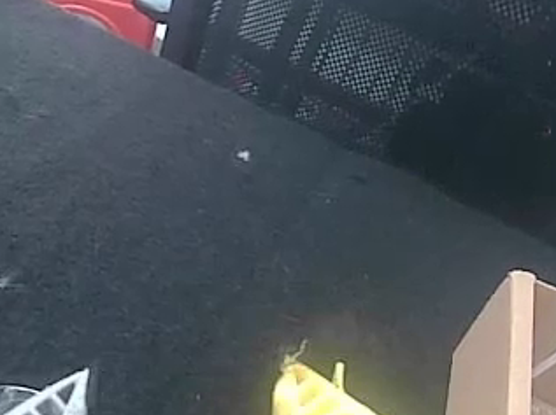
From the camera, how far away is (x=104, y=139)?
34.8 cm

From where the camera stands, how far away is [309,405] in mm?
125

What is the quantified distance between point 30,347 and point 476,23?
1.269 ft

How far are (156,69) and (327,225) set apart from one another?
128 mm

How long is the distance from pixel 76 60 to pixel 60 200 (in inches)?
4.43

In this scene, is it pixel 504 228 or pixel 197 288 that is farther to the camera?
pixel 504 228

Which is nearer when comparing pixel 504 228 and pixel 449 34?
pixel 504 228

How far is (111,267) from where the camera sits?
0.29 m

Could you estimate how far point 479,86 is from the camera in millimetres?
555

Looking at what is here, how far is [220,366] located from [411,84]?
34.4cm

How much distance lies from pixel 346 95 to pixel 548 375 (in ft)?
1.06

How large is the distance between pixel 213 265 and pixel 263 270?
22 mm

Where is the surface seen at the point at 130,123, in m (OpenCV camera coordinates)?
(-0.068, -0.039, 0.366)

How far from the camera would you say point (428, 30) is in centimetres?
54.3

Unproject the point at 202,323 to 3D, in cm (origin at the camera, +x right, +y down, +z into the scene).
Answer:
(-2.7, 4.2, 28.4)

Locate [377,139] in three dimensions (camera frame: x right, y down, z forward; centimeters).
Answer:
(7.2, -4.9, 59.6)

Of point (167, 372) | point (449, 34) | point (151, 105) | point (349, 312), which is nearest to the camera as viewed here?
point (167, 372)

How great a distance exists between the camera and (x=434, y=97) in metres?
0.57

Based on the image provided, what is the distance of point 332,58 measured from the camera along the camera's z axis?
0.57m

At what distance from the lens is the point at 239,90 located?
0.60 m

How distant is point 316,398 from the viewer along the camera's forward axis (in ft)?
0.42

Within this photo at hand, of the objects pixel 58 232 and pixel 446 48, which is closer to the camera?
pixel 58 232

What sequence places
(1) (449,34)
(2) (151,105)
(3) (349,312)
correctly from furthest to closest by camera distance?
1. (1) (449,34)
2. (2) (151,105)
3. (3) (349,312)
